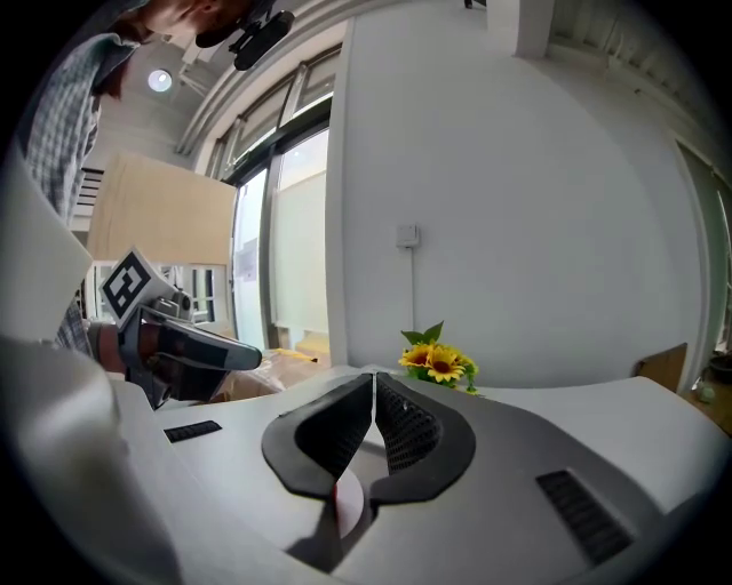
**Question:** Is pixel (229,362) in excess of 0.07 m from the lens?
[A] Yes
[B] No
**Answer:** [A] Yes

**Question:** Let me know the depth of pixel (345,345).
[A] 0.48 m
[B] 1.10 m
[C] 0.72 m
[D] 0.32 m
**Answer:** [C] 0.72 m

**Question:** Report the point-to-point distance between pixel (424,441) and pixel (339,141).
[A] 1.08 m
[B] 1.77 m
**Answer:** [A] 1.08 m

**Question:** What's farther from the viewpoint: pixel (339,141) or pixel (257,163)?
[A] pixel (339,141)
[B] pixel (257,163)
**Answer:** [B] pixel (257,163)

**Question:** Compute the norm of the vector from pixel (345,345) to pixel (446,233).
[A] 0.27 m
[B] 0.89 m
[C] 0.60 m
[D] 0.40 m
**Answer:** [C] 0.60 m

**Question:** Out of pixel (275,166) and pixel (446,233), which one is the farther away?
[A] pixel (446,233)
[B] pixel (275,166)
**Answer:** [B] pixel (275,166)

